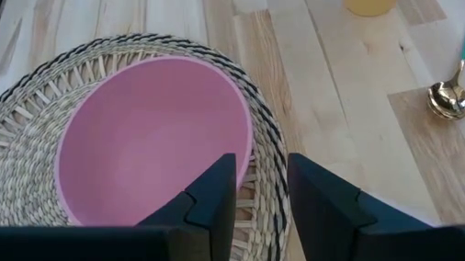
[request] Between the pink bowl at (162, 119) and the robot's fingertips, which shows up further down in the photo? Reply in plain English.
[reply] In the photo, the robot's fingertips appear further down.
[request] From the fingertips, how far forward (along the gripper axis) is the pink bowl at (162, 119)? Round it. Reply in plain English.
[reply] The gripper's remaining advance to be level with the pink bowl is 17 centimetres.
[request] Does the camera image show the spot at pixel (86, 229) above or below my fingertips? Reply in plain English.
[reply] In the camera image, the spot at pixel (86, 229) is below the fingertips.
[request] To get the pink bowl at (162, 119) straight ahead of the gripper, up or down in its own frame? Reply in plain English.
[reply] In the gripper frame, pointing straight at the pink bowl at (162, 119) requires the gripper to move down.
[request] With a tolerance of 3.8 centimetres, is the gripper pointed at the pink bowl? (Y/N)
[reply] N
